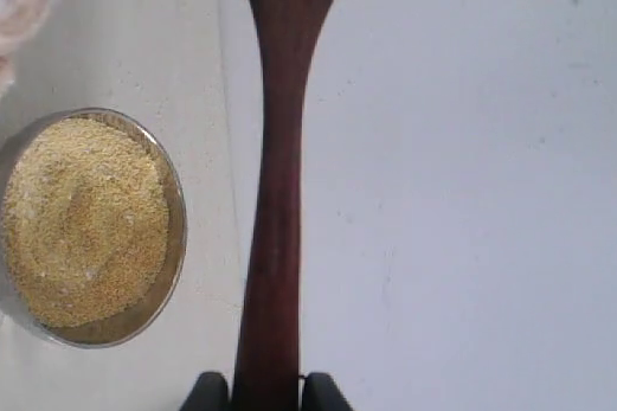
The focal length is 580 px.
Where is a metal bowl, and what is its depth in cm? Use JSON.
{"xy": [113, 331], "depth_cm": 36.3}
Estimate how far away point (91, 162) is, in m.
0.352
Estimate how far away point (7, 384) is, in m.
0.364
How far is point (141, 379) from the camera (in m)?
0.463
